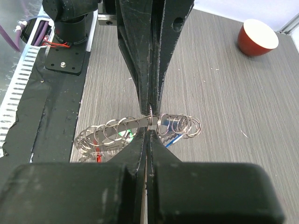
Looking at the surface at 171,97 and the surface at 288,48, the camera sits closer to the surface at 171,97.
The surface at 87,27 appears at a camera distance of 426mm.
Subtracting the depth of the surface at 183,75 from that of the surface at 241,18 gives 237mm.
Of the pair the surface at 186,32 and the surface at 71,91, the one farther out is the surface at 186,32.
Measured in 3D, the distance from the surface at 186,32 to the surface at 241,18 is 317mm.
